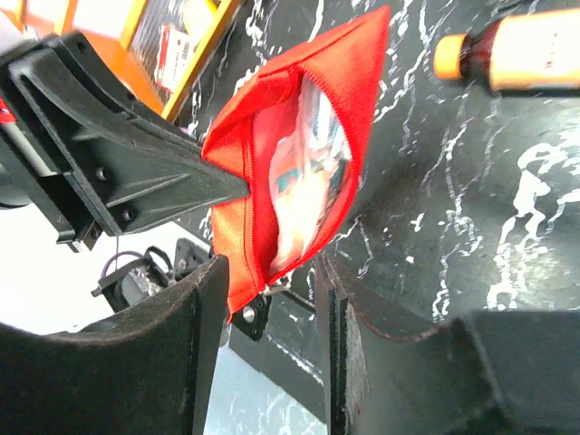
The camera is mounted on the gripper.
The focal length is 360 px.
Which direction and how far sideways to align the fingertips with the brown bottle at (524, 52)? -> 150mm right
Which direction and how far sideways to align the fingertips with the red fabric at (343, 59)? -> 35mm right
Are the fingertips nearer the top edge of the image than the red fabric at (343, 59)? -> no
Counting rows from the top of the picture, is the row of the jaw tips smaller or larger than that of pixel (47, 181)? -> larger
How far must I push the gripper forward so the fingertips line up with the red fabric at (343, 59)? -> 89mm
